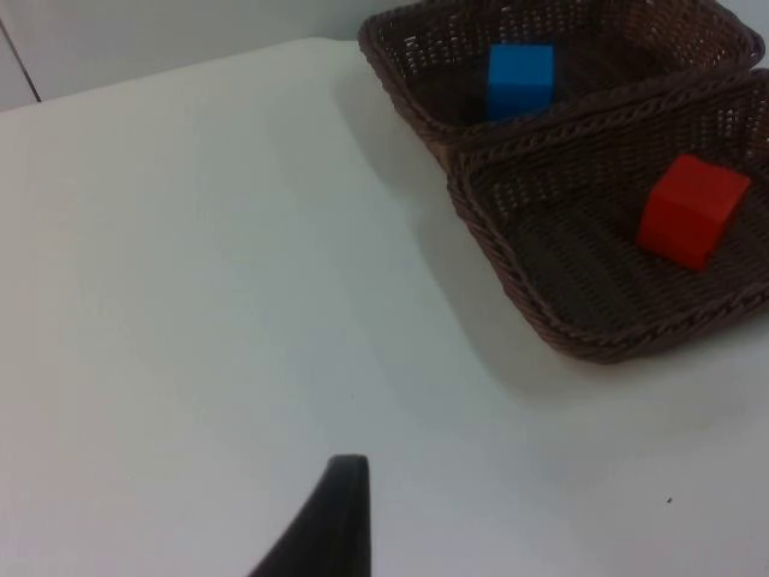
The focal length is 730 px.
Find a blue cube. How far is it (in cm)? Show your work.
Pixel: (519, 81)
Edges: (487, 82), (554, 82)
Size in the image = 554 - 487 = 67 px
True size ≈ 5.1 cm
Depth = focal length * true size / size in the image = 730 * 5.1 / 67 = 55.6 cm
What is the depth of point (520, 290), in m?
0.439
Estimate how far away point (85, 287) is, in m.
0.547
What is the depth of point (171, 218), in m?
0.591
